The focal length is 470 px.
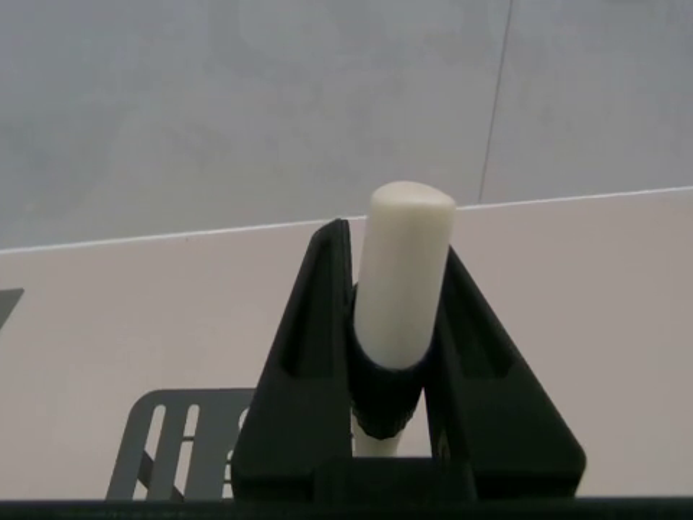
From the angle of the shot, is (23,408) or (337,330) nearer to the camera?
(337,330)

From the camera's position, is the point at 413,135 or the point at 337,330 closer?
the point at 337,330

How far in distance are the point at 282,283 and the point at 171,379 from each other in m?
0.151

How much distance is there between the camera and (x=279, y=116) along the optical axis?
0.505 m

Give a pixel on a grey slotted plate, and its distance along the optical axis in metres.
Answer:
[173,442], 0.379 metres

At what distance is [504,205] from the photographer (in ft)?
2.004

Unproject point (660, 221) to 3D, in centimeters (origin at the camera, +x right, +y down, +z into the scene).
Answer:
(38.6, -4.7, 57.4)

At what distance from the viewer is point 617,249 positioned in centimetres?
53.9

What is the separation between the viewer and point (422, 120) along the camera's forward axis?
525 millimetres

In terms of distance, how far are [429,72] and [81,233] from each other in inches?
17.78

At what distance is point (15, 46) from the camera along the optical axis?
438 mm

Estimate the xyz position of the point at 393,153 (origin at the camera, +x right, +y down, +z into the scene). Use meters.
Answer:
(0.054, -0.123, 0.548)

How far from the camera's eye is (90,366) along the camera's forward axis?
0.441m

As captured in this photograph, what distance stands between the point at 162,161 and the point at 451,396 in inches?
20.51

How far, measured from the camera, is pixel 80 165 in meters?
0.519

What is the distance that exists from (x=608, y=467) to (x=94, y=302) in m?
0.510

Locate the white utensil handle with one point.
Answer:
(406, 289)

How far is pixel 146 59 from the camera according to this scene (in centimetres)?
45.6

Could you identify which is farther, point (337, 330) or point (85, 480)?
point (85, 480)
